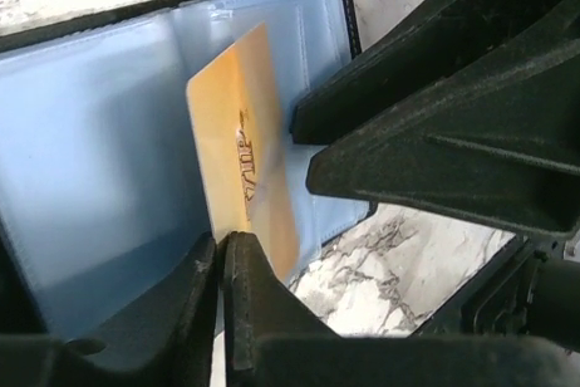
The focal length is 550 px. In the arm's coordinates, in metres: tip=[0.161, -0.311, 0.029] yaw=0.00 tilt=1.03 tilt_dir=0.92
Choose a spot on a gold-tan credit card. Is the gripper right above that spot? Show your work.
Gold-tan credit card: at (246, 150)
Where the gripper would land: (172, 230)
Offset right in the picture ≈ 0.012 m
Offset up in the picture ≈ 0.025 m
Picture right, in the arm's axes = (cos(yaw), sin(yaw)) = (cos(0.00), sin(0.00)) = (1.000, 0.000)
Picture up, in the arm's axes = (-sin(yaw), cos(yaw)) = (0.000, 1.000)
Move = offset right * picture right + offset up * picture up = 0.012 * (1.000, 0.000) + 0.025 * (0.000, 1.000) = (0.012, 0.025) m
Target = tip + move = (0.161, -0.311) + (0.012, 0.025) = (0.173, -0.286) m
Length of the move = sqrt(0.012^2 + 0.025^2) = 0.028 m
Lined up (within 0.02 m)? 0.028 >= 0.02, so no
